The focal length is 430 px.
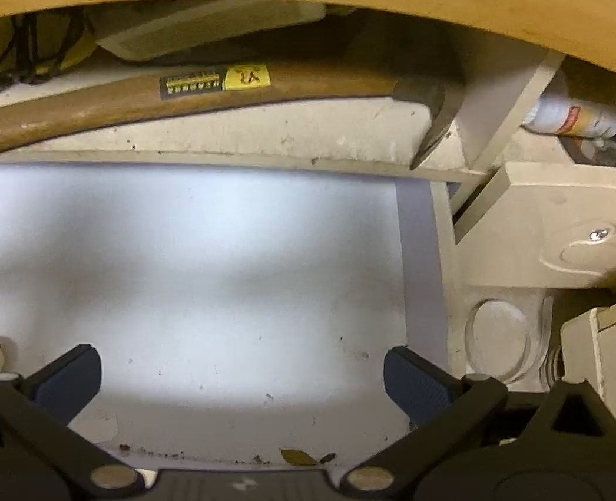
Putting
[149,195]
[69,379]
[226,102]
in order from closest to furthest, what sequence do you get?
[69,379]
[226,102]
[149,195]

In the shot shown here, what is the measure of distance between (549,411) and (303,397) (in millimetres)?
223

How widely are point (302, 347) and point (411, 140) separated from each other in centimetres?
15.3

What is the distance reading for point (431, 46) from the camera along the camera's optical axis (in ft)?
0.876

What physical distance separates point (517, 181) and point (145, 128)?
0.218 meters

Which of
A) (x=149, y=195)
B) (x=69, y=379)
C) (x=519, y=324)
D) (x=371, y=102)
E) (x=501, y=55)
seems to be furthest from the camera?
(x=519, y=324)

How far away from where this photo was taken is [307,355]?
291 millimetres

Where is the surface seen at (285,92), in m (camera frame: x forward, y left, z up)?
(0.247, 0.012, 0.093)

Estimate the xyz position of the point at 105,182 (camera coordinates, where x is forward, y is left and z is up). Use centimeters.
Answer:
(31.9, 16.0, 5.4)

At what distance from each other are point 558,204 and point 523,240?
0.050 m

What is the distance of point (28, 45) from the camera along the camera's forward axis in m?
0.217

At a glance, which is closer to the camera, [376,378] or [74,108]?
[74,108]

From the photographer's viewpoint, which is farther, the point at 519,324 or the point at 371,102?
the point at 519,324

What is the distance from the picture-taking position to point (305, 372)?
0.940ft

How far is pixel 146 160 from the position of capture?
0.808ft

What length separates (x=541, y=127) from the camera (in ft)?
0.870

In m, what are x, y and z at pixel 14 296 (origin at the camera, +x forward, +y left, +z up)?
(0.274, 0.218, -0.036)

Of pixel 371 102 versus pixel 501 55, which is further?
pixel 371 102

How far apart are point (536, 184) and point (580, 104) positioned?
0.289 ft

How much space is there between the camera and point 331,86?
0.830 ft

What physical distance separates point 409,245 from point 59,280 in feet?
0.846

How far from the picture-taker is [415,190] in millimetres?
303

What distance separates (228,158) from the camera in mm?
247
